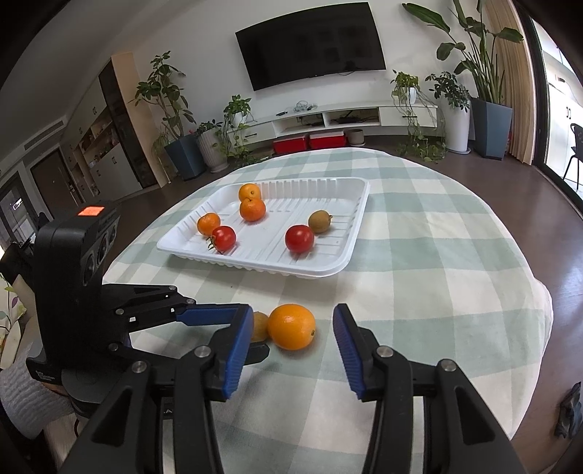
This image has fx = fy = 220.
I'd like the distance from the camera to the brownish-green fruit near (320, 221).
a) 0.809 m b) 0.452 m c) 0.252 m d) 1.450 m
c

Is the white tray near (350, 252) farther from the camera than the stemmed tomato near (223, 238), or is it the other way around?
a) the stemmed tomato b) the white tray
a

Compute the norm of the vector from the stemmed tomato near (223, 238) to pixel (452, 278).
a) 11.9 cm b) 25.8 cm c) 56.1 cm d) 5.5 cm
b

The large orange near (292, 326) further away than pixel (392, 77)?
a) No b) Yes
a

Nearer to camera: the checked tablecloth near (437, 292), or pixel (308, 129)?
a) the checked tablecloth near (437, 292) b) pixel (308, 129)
a

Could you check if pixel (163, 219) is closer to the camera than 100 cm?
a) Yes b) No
a

